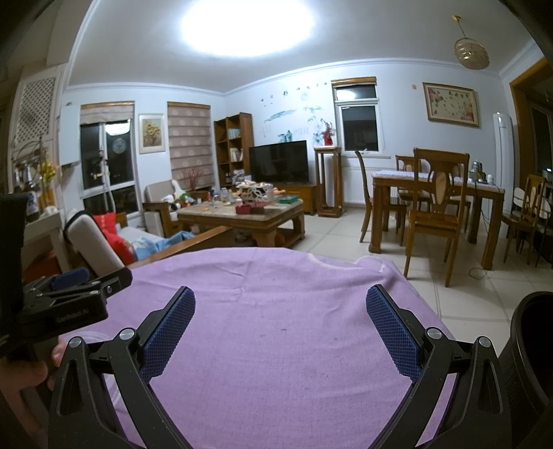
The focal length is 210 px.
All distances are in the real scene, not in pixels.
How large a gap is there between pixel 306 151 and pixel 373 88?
65.79 inches

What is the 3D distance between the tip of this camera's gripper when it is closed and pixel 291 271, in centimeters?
19.8

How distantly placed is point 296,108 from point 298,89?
40.0 cm

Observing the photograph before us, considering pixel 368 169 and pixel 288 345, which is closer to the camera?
pixel 288 345

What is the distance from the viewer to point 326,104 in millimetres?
3214

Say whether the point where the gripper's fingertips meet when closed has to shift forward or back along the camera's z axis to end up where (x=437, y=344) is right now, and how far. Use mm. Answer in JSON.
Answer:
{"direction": "back", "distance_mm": 74}

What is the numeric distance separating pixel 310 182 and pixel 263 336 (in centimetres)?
350.1

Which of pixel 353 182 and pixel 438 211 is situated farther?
pixel 353 182

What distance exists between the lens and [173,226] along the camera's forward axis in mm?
2695

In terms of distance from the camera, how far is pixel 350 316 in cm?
22.5

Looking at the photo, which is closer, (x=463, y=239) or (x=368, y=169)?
(x=463, y=239)

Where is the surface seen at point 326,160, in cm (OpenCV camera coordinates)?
(78.4, -119.2, 336.7)

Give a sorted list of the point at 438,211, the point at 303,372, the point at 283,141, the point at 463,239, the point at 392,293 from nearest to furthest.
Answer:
the point at 303,372 → the point at 392,293 → the point at 438,211 → the point at 463,239 → the point at 283,141

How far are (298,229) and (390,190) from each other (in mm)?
1503

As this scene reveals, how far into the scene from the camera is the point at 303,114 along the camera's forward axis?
11.427 feet

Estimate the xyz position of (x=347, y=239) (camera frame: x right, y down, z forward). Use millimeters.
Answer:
(788, 88, 2378)

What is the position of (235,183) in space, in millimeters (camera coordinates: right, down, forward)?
(-831, -941, 4025)

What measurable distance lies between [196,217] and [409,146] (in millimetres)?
3309

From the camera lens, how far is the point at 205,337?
216mm

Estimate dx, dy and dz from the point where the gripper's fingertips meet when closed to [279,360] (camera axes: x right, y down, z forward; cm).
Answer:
(0.0, 8.9, 5.4)

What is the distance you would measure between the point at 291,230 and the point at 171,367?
2.347 metres

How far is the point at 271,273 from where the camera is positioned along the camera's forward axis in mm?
330

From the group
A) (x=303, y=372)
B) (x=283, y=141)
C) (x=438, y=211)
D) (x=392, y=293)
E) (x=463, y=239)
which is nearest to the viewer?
(x=303, y=372)

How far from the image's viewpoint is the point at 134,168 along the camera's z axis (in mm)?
2863

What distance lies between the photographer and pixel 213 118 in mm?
4028

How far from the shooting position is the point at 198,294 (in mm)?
300

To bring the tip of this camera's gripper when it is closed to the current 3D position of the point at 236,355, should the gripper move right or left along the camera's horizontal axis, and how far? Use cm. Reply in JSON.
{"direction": "left", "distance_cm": 4.5}
